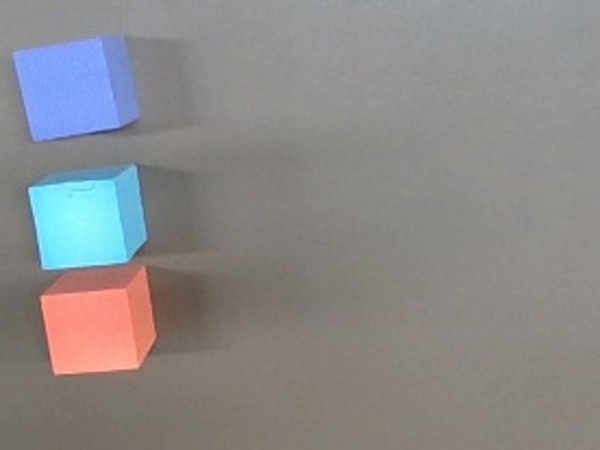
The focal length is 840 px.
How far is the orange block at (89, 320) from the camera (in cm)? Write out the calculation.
True span ≈ 7.8 cm
Edges: (46, 326), (154, 313)
Span in pixels = √((154 - 46)² + (326 - 313)²) = 109 px
Depth = focal length × true span / span in pixels = 840 × 7.8 / 109 = 60.1 cm
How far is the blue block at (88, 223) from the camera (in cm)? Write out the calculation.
True span ≈ 6.4 cm
Edges: (81, 171), (95, 264)
Span in pixels = √((95 - 81)² + (264 - 171)²) = 94 px
Depth = focal length × true span / span in pixels = 840 × 6.4 / 94 = 57.2 cm
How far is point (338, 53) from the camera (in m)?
0.60
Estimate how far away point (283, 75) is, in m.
0.61
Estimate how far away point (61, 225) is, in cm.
56.5
